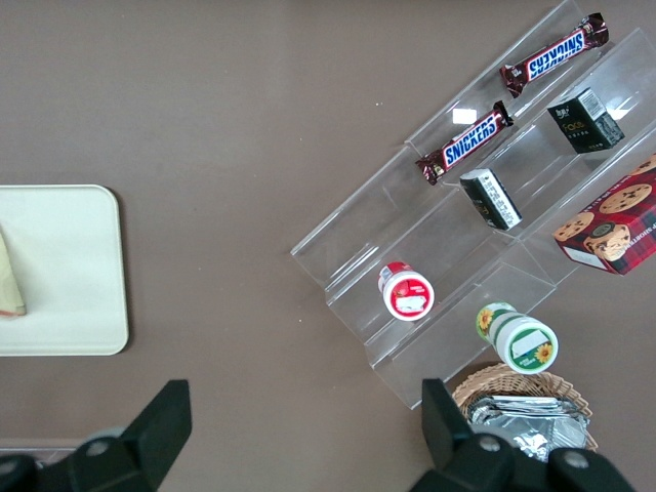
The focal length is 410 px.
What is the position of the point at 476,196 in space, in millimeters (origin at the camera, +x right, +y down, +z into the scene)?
(157, -52, 451)

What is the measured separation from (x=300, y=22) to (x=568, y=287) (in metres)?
0.55

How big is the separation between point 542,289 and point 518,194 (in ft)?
0.51

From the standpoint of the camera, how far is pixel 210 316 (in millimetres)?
630

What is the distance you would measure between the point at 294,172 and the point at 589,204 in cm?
37.4

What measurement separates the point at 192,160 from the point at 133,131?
3.60 inches

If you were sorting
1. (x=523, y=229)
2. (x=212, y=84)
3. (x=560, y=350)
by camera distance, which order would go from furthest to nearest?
(x=560, y=350), (x=212, y=84), (x=523, y=229)

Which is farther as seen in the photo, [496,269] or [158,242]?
[158,242]

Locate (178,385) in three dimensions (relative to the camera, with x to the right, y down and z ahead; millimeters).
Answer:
(-51, 47, 134)

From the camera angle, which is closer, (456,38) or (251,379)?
(456,38)

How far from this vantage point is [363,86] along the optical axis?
22.79 inches

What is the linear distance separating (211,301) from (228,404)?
6.69 inches

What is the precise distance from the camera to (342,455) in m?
0.66

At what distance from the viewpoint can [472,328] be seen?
0.54 meters

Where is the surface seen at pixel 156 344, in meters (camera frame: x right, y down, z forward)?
(-0.278, 0.160, 0.639)

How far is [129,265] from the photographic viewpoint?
62.0 centimetres

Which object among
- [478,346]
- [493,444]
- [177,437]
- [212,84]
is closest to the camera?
[493,444]

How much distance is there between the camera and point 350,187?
1.968 ft

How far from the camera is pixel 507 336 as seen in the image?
38.2cm

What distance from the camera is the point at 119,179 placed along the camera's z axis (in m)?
0.60

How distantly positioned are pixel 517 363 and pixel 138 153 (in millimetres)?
559

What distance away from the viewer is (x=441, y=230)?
23.73 inches

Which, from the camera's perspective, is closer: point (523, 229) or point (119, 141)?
point (523, 229)
